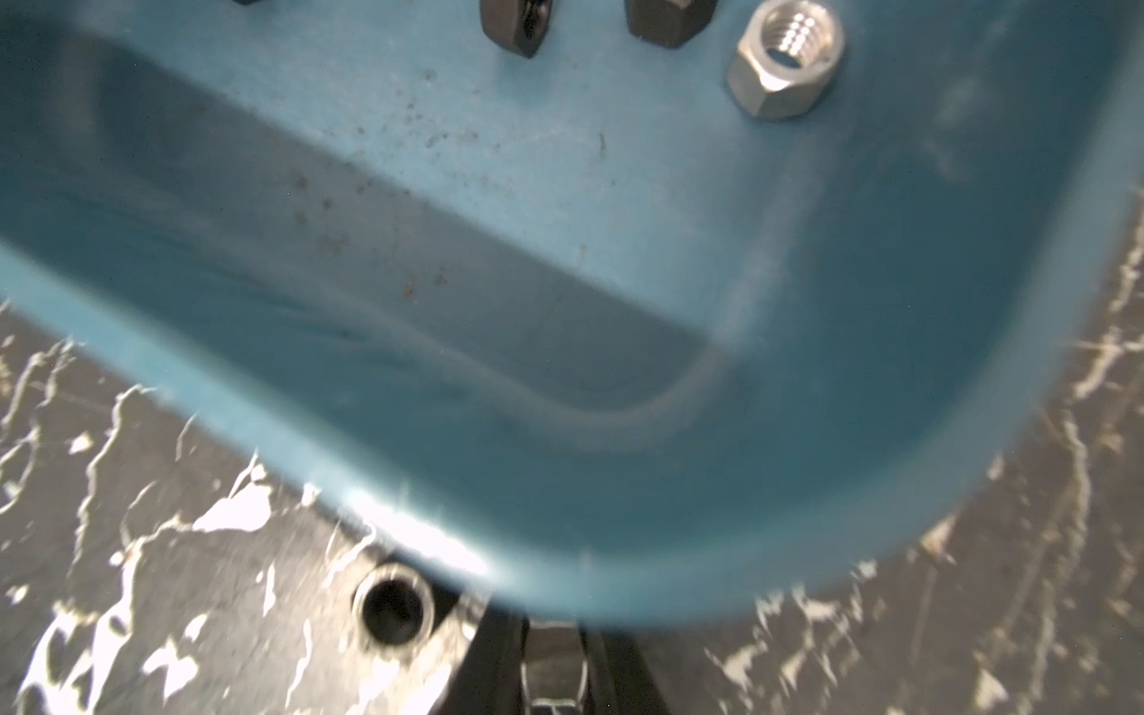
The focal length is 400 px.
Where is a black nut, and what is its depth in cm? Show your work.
Location: (665, 23)
Endpoints: (628, 24), (707, 24)
Apparent span = 707 − 628 = 79 px
Physical span ≈ 2.2 cm
Distance from the camera = focal length × physical span ÷ apparent span = 400 × 2.2 ÷ 79 = 11.1 cm
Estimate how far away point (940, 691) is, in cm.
9.4
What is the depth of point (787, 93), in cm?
10.2
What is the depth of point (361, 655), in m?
0.106
